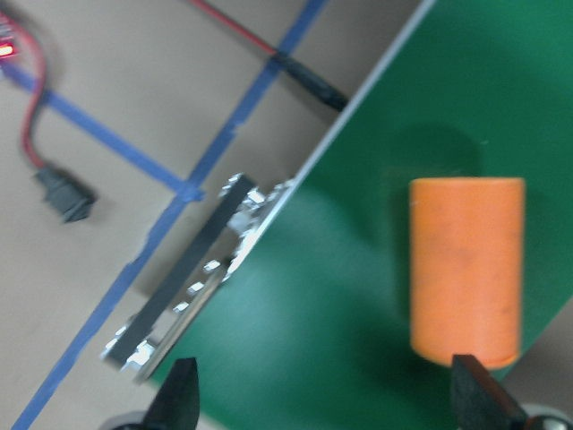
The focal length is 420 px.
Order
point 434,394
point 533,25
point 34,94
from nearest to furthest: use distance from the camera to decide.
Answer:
point 533,25 → point 434,394 → point 34,94

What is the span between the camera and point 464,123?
0.677ft

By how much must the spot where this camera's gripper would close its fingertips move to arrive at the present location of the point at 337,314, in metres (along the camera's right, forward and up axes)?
(0.013, 0.059, 0.006)

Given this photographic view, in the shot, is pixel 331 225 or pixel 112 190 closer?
pixel 331 225

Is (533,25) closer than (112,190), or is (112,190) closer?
(533,25)

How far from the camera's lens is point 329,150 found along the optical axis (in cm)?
20.8

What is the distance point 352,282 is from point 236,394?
0.087 meters

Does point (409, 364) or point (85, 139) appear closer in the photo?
point (409, 364)

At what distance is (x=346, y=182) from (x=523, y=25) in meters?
0.114

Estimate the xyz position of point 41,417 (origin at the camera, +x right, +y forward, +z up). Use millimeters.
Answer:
(-175, 292, -142)

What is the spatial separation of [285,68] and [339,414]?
208 millimetres

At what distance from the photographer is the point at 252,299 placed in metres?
0.218

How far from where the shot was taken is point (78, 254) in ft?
0.904

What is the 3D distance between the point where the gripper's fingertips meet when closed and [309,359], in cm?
6.5

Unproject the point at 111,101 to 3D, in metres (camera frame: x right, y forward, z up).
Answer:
(-0.112, 0.261, 0.072)

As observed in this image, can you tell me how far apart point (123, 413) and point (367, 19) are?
315 millimetres

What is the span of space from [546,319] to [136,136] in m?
0.262

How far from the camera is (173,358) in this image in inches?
8.85

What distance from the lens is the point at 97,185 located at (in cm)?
26.9

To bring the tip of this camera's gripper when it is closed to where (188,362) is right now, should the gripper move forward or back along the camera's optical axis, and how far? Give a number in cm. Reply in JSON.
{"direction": "back", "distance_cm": 2.0}

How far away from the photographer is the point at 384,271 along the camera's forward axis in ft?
0.709

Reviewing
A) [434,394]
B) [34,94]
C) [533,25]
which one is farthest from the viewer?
[34,94]

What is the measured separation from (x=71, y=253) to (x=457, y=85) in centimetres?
25.4

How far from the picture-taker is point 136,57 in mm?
258

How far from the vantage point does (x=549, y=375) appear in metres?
0.307

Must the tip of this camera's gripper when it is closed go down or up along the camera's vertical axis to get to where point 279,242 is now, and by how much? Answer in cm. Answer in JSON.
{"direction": "up", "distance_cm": 4.4}

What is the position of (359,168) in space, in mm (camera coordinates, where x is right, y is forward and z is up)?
(36, 209, 24)
